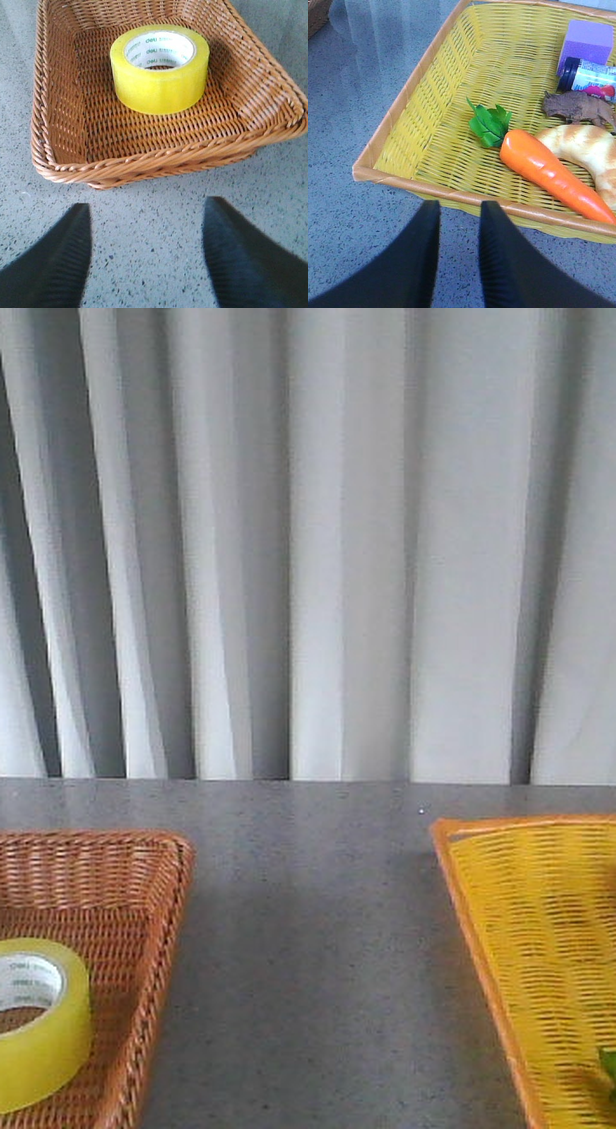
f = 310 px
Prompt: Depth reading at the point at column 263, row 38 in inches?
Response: 18.2 inches

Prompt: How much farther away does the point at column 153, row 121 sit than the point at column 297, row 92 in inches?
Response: 2.5 inches

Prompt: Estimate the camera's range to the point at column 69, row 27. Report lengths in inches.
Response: 17.8 inches

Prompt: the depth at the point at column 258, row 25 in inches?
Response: 19.1 inches

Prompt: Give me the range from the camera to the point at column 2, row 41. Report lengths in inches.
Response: 18.8 inches

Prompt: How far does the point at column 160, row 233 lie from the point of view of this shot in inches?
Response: 10.9 inches

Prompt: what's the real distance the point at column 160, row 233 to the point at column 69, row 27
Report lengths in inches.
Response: 13.1 inches

